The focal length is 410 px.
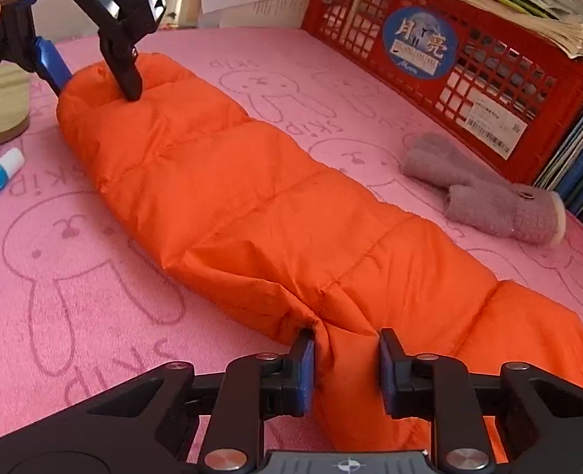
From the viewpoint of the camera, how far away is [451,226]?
0.881 ft

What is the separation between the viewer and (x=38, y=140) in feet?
0.76

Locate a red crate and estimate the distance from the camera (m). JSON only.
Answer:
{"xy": [450, 71], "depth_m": 0.371}

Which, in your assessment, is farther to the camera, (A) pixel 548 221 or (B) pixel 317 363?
(A) pixel 548 221

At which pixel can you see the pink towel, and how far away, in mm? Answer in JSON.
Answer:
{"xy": [37, 303], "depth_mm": 158}

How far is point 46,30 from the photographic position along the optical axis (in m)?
0.33

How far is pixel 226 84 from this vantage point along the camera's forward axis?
337 millimetres

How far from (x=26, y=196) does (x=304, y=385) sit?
193mm

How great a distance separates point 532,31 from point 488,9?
3.8 centimetres

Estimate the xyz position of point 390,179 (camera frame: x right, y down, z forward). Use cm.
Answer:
(7.1, -4.2, 29.0)

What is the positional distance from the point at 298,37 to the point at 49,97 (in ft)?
1.06

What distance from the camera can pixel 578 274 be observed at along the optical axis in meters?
0.27

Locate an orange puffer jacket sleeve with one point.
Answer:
(240,192)

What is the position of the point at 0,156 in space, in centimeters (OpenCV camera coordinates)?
(-19.0, -5.1, 21.4)

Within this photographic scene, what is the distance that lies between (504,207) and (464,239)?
43 millimetres

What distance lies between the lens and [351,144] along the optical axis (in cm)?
31.1

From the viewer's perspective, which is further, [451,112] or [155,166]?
[451,112]

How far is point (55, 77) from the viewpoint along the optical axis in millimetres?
214

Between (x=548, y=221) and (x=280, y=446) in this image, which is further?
(x=548, y=221)

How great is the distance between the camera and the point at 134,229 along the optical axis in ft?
0.58
